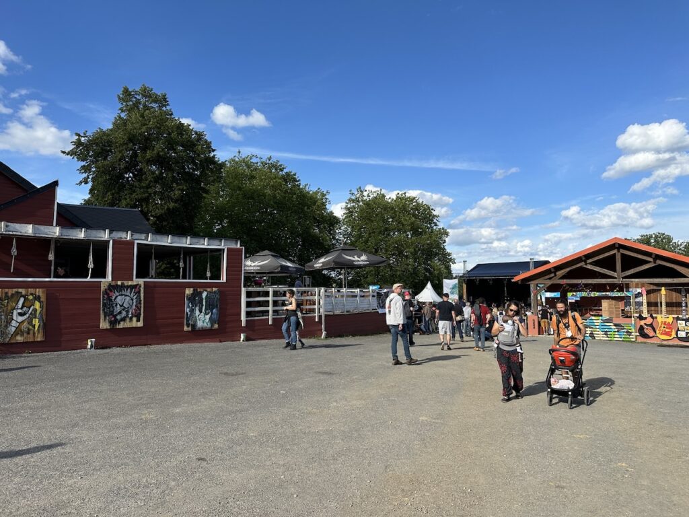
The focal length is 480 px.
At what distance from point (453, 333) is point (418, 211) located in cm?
3378

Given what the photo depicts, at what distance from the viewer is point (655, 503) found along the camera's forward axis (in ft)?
12.8

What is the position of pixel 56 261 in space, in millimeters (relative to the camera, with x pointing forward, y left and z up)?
(18156, 10953, -115)

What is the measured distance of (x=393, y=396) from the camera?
7867mm

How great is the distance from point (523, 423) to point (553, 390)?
1.26m

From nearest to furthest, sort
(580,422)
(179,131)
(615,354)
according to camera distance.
(580,422) < (615,354) < (179,131)

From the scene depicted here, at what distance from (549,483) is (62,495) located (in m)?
4.18

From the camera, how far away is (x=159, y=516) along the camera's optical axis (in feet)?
11.7

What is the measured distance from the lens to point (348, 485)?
13.8 ft

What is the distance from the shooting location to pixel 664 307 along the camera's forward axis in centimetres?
2058

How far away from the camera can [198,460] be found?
15.6 feet

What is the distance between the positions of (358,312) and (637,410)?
14604 millimetres

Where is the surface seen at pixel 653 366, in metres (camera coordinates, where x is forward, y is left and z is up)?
(11.83, -7.63, -2.67)

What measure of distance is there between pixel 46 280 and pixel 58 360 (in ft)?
9.11

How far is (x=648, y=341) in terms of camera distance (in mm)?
19516

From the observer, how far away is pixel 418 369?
1071 centimetres

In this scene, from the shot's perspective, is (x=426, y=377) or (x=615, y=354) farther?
(x=615, y=354)

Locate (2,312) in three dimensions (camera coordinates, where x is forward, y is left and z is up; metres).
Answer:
(12.10, 8.66, -1.35)

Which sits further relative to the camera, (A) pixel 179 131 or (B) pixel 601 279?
(A) pixel 179 131

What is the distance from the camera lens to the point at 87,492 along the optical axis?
13.1ft

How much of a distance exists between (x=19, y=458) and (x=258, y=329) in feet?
40.9

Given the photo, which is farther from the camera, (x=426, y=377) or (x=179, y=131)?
(x=179, y=131)

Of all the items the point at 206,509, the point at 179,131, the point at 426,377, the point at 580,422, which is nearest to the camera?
the point at 206,509
